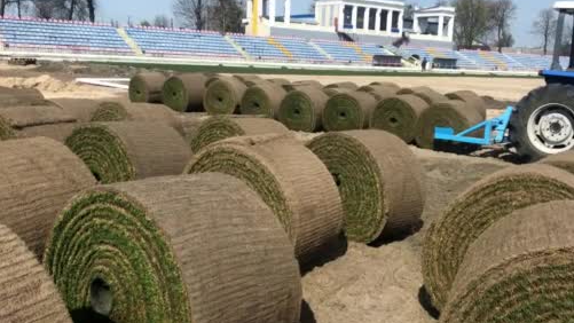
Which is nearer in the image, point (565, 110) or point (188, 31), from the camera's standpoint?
point (565, 110)

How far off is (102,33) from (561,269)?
5068 cm

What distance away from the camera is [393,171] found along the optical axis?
6050 mm

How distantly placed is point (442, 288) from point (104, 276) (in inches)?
93.3

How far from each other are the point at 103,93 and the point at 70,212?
1741cm

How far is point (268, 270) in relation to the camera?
3489 mm

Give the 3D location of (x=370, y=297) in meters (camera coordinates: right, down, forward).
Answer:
(0.72, 1.17, 4.83)

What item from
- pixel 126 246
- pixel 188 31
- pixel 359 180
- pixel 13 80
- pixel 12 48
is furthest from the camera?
pixel 188 31

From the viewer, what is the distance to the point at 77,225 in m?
3.63

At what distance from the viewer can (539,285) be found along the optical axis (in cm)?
257

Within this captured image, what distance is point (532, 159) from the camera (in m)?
9.37

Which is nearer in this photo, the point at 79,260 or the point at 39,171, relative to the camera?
the point at 79,260

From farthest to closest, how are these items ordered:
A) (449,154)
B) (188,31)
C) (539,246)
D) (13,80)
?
(188,31)
(13,80)
(449,154)
(539,246)

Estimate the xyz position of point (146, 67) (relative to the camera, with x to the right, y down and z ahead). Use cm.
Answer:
(-862, -579, 3517)

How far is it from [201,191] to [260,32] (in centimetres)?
6616

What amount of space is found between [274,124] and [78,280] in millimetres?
4223

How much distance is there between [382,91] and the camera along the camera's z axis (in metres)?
13.9

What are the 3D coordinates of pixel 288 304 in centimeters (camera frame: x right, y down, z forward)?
(1, 91, 359)

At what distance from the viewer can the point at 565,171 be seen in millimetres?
4166

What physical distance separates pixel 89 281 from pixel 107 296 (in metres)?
0.15

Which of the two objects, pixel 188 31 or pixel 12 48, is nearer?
pixel 12 48

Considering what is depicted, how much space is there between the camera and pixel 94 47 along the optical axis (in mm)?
46088

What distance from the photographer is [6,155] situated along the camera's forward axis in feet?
14.4
